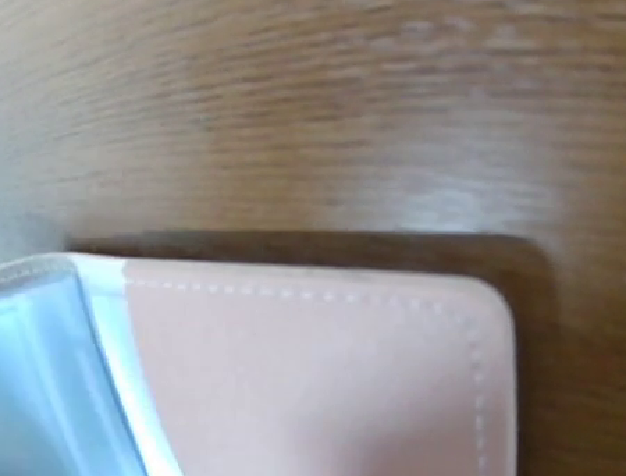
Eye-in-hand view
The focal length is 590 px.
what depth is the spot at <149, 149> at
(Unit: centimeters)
Estimated at 8.2 centimeters.

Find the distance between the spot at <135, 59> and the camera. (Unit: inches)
Close to 3.1 inches.

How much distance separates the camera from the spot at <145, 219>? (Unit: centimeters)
Roughly 8.7 centimeters.

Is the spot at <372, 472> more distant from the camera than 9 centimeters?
no

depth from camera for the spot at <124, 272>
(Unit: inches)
Roughly 3.4 inches.

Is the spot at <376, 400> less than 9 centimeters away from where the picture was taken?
yes

